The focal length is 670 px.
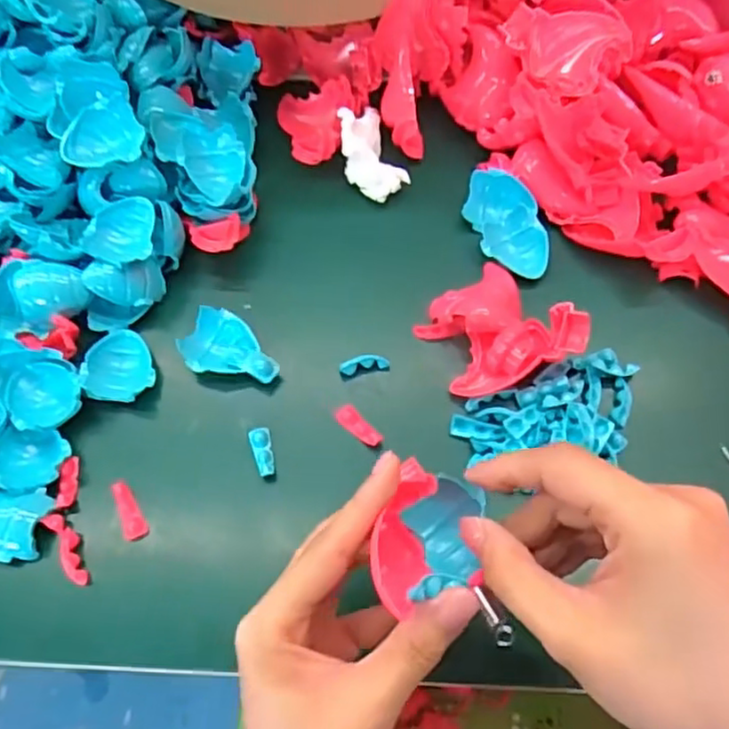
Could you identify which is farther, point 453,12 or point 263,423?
point 453,12

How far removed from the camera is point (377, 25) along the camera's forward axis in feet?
1.491

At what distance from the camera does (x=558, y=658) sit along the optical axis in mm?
219

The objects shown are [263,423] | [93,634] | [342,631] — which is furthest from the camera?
[263,423]

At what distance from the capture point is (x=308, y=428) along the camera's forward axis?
0.375 m

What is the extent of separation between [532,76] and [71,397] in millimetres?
333

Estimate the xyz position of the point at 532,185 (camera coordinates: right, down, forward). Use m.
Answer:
(0.108, -0.115, 0.431)

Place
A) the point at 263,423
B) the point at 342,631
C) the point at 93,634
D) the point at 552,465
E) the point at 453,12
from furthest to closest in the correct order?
1. the point at 453,12
2. the point at 263,423
3. the point at 93,634
4. the point at 342,631
5. the point at 552,465

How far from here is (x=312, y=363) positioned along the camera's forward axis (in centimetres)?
39.8

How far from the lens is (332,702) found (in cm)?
23.2

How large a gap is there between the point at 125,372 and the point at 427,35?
29.7 centimetres

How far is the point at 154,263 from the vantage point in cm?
40.0

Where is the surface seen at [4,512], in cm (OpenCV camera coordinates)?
(-18.4, 7.6, 34.4)

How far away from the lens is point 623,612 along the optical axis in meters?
0.208

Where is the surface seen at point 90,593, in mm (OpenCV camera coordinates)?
(-138, 115, 338)

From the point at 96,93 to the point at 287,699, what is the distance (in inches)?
13.61

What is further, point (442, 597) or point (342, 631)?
point (342, 631)

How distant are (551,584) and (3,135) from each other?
399mm

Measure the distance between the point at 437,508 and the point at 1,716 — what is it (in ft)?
3.279

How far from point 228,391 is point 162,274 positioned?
83 mm

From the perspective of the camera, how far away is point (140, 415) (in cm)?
38.4

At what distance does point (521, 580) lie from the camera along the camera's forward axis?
22.7cm

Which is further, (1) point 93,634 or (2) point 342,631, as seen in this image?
(1) point 93,634
